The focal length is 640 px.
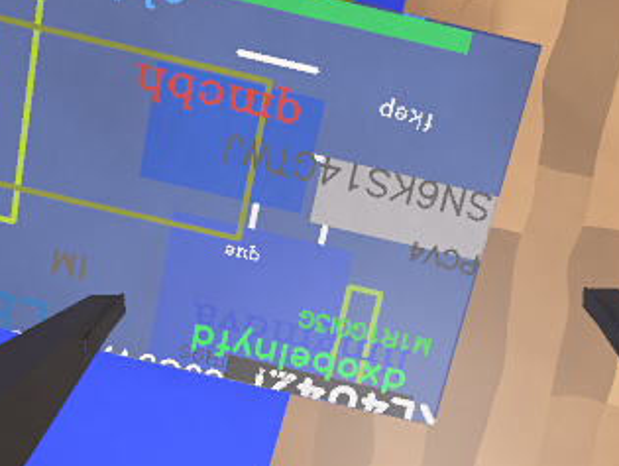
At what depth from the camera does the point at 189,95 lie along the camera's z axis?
15.3 cm

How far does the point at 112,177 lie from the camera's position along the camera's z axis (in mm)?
161

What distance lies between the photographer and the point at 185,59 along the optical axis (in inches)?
5.92

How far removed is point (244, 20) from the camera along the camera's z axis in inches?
5.75

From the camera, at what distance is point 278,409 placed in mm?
237

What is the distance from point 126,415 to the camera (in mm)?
244

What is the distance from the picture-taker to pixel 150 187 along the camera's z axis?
0.16 m

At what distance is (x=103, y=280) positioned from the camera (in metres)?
0.17

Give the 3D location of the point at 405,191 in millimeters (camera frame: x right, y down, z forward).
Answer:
(24, -10, 155)

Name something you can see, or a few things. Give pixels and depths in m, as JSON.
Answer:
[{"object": "box", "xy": [193, 160], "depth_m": 0.158}]

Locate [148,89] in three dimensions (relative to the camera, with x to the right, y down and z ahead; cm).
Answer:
(-3.8, -3.5, 15.4)
